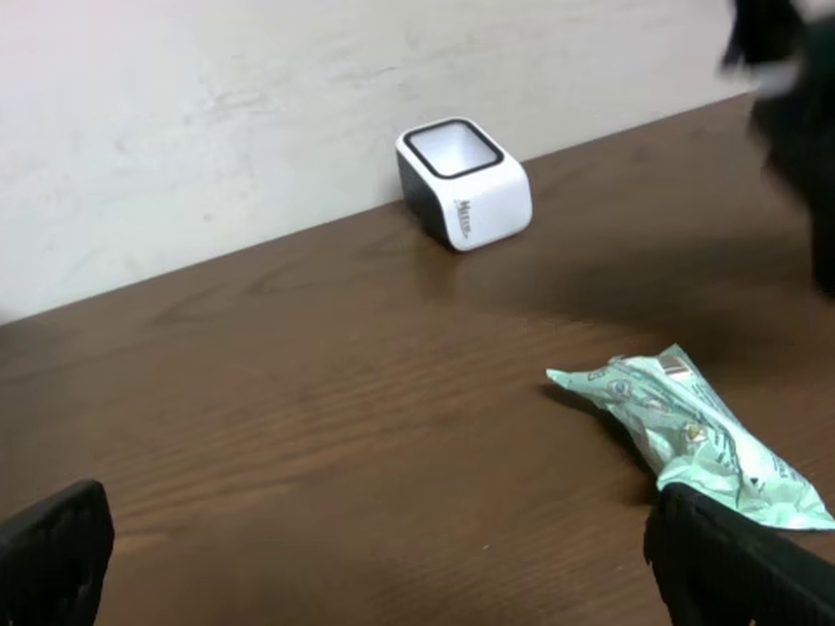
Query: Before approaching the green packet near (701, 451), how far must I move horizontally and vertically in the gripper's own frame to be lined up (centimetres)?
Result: 15.8 cm right; 10.5 cm down
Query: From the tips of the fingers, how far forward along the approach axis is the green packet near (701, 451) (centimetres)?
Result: about 14.2 cm
